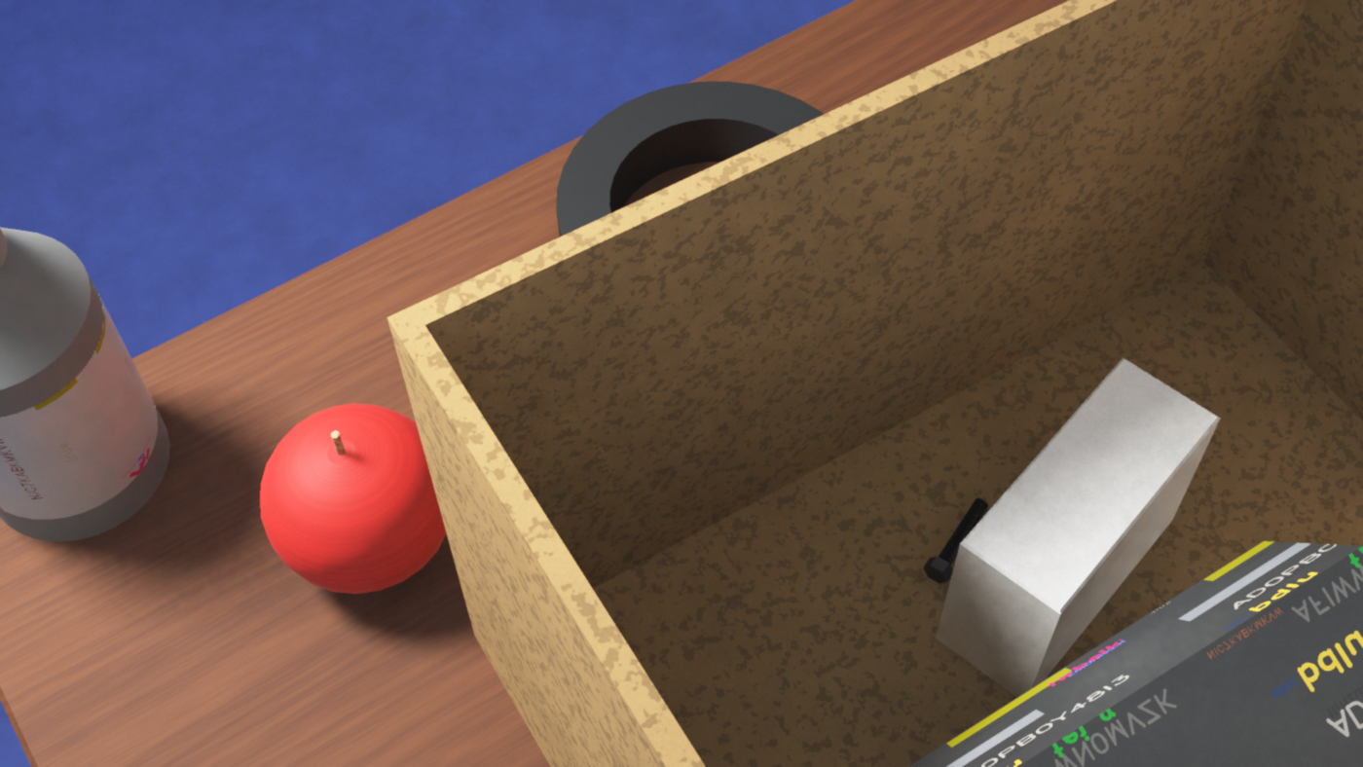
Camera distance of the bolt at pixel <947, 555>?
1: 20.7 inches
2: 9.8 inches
1
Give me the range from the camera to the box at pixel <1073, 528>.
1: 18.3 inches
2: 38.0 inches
1
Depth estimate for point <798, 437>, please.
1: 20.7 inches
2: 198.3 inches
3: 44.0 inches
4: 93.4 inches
1
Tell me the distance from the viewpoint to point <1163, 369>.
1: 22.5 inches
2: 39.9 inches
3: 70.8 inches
1
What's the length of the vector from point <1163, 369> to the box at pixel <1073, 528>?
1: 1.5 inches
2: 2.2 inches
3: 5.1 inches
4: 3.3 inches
3
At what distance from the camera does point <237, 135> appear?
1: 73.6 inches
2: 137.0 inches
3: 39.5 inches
1
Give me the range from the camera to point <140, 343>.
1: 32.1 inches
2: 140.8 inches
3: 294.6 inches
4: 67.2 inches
4
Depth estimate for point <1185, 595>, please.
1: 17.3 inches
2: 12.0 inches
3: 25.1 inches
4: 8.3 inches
1
